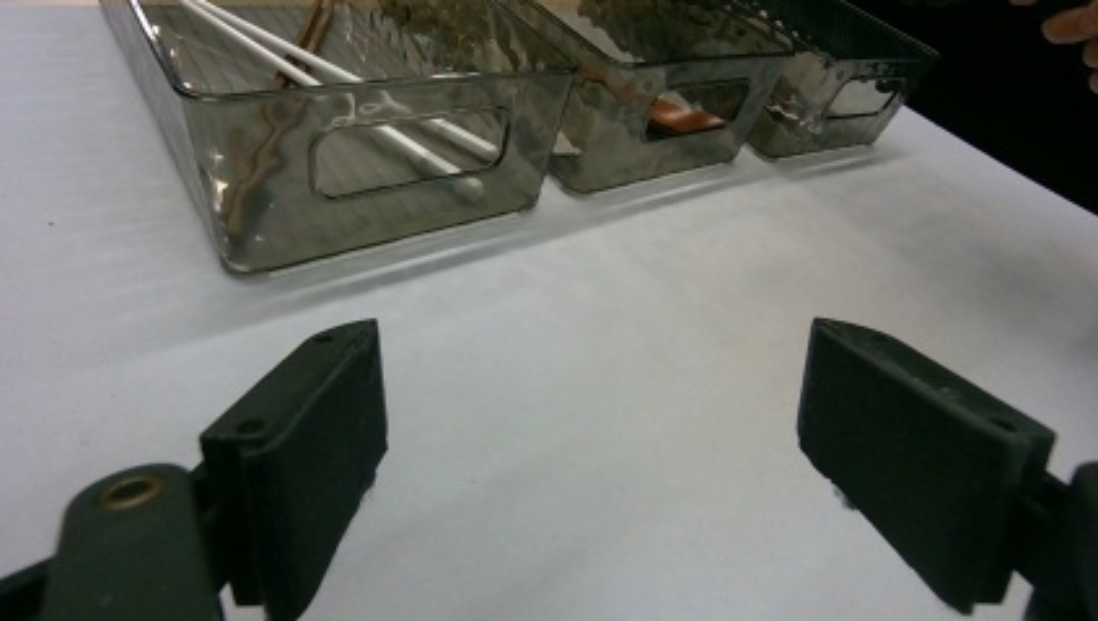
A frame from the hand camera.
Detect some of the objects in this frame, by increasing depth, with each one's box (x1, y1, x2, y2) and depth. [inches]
1. transparent gray plastic bin: [101, 0, 575, 272]; 8.6 in
2. transparent gray plastic bin: [513, 0, 790, 191]; 11.0 in
3. white stick: [179, 0, 484, 202]; 11.4 in
4. white stick: [186, 0, 500, 160]; 12.1 in
5. transparent gray plastic bin: [748, 0, 937, 158]; 14.6 in

